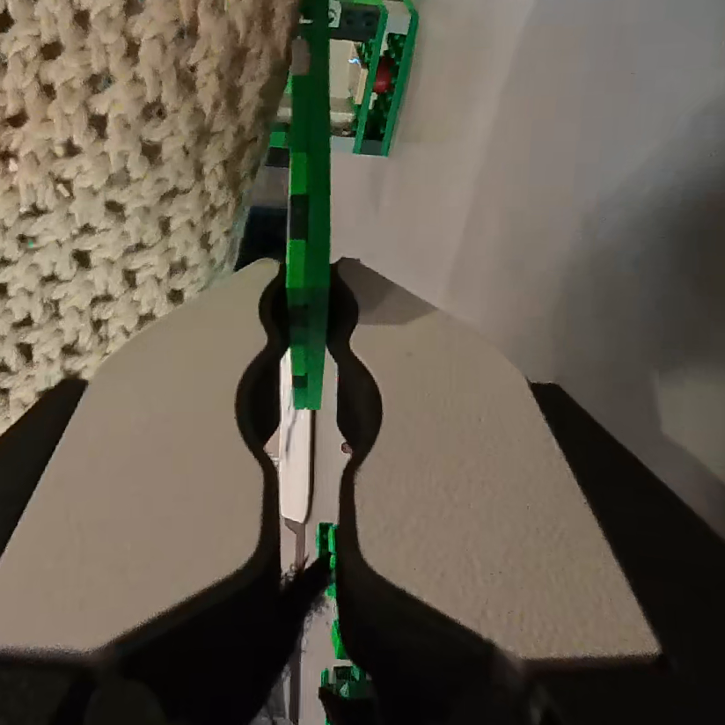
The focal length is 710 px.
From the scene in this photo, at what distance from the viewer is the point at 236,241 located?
12.9 centimetres

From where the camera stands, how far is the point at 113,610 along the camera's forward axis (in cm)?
6.7

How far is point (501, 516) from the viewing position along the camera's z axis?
79 mm

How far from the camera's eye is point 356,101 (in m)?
0.311

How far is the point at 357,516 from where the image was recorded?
7.8cm
